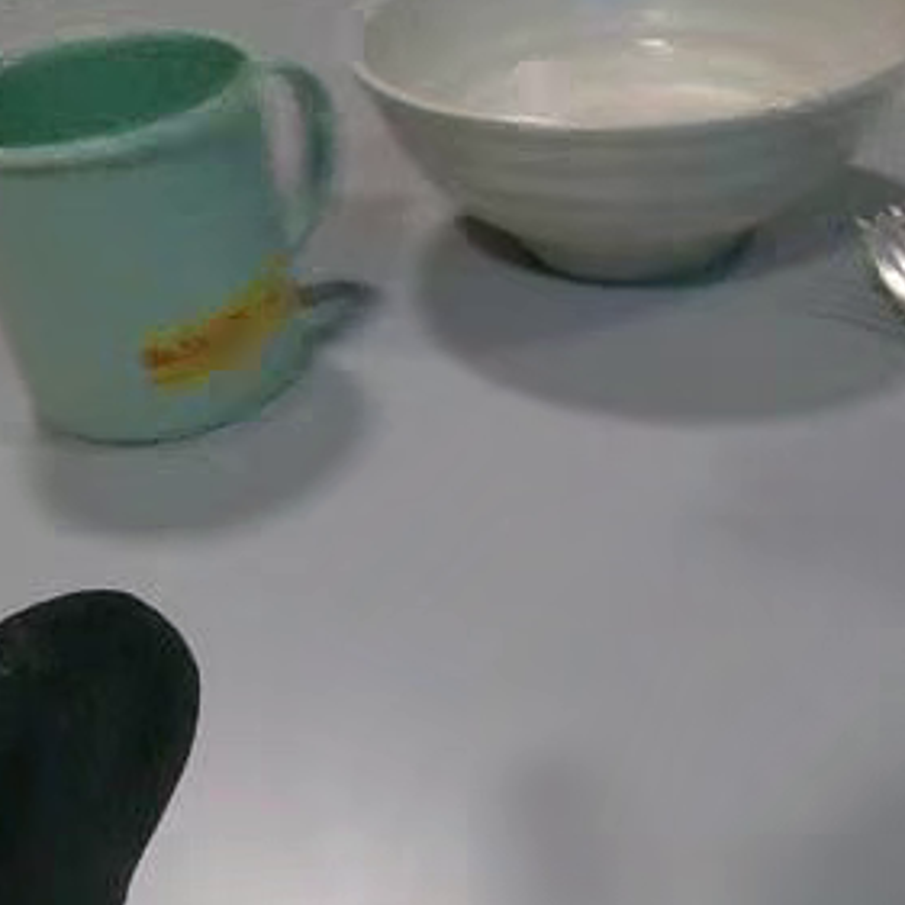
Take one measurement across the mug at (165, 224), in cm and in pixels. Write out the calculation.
Physical span ≈ 10.6 cm
Endpoints: (87, 36), (246, 416)
Apparent span = √((246 − 87)² + (416 − 36)²) = 412 px
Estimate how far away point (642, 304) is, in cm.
36.1
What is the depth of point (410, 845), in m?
0.231
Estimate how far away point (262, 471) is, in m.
0.315
